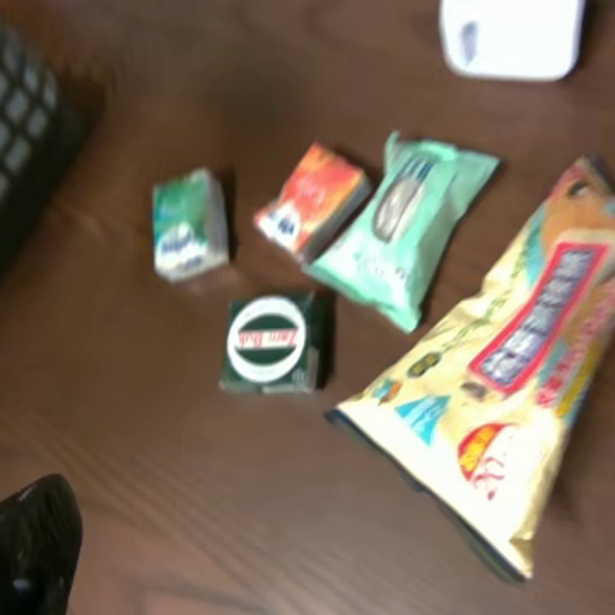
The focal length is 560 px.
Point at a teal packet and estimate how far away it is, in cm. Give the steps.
Position in the image: (380, 262)
Endpoints: (360, 301), (440, 142)
Size in pixels = √((440 − 360)² + (301 − 142)²) = 178 px
True size ≈ 11.6 cm
Depth = focal length × true size / size in pixels = 560 × 11.6 / 178 = 36.5 cm
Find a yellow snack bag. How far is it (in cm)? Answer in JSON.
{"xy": [468, 410], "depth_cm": 26.3}
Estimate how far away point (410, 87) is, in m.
0.421
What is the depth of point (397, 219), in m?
0.338
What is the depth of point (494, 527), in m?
0.242
